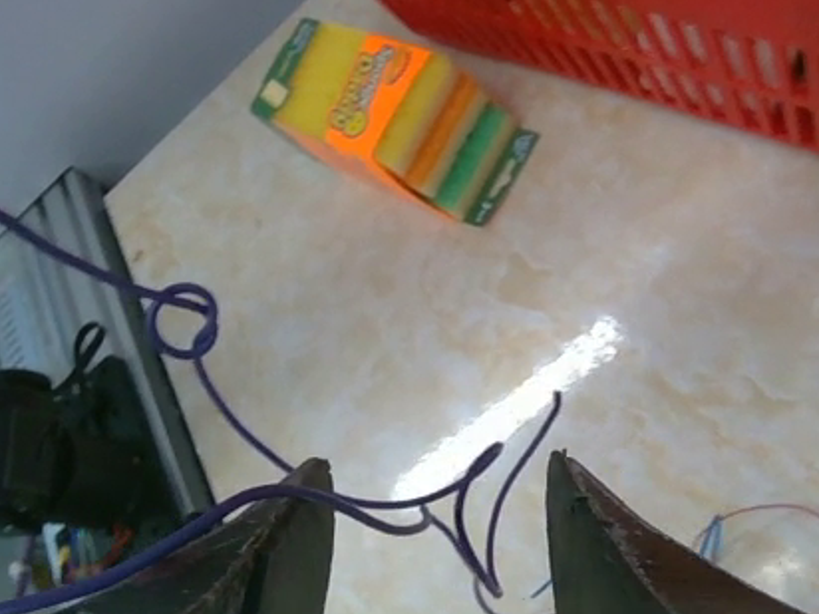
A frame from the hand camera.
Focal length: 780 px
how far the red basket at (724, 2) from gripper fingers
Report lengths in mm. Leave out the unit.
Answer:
235
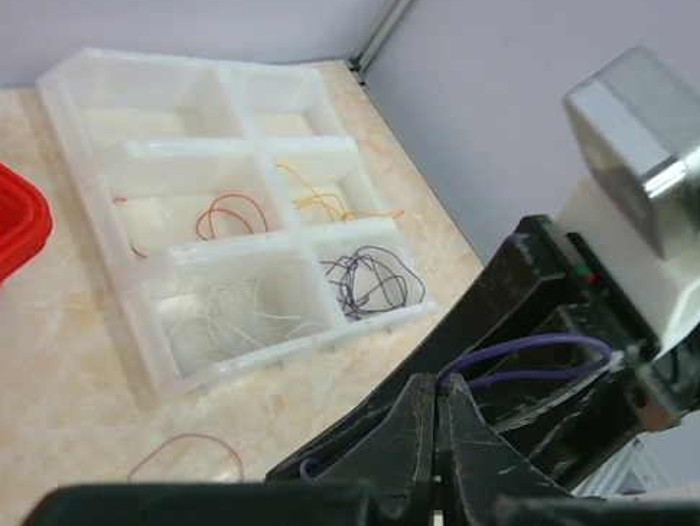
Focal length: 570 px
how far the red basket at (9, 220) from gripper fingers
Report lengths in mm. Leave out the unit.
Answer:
307
